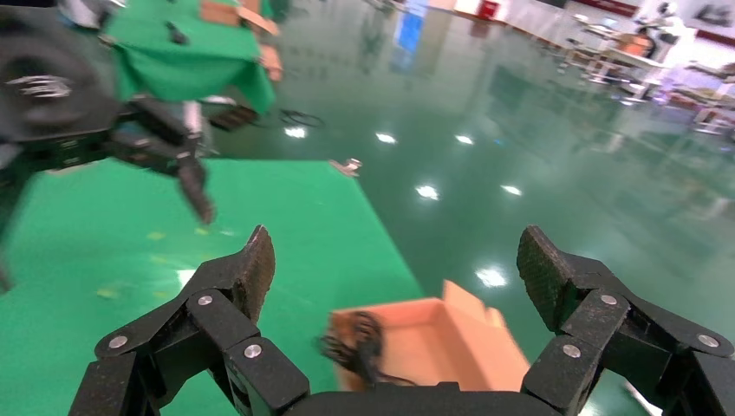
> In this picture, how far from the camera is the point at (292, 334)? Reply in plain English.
About 55.4 centimetres from the camera.
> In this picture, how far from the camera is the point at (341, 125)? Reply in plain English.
About 325.0 centimetres from the camera.
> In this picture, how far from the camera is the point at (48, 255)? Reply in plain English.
About 56.5 centimetres from the camera.
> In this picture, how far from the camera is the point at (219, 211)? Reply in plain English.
About 73.0 centimetres from the camera.
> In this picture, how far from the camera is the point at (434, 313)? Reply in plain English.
About 62.7 centimetres from the camera.
